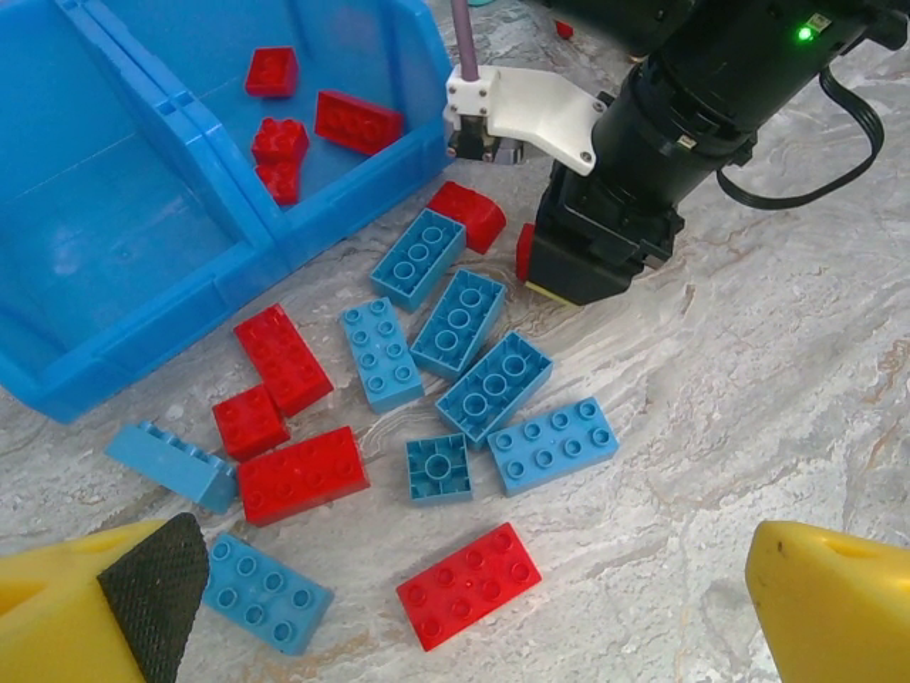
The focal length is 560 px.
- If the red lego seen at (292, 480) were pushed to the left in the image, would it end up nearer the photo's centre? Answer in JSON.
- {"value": "no"}
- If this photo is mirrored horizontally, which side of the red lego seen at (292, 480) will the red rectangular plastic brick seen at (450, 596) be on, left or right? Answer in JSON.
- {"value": "left"}
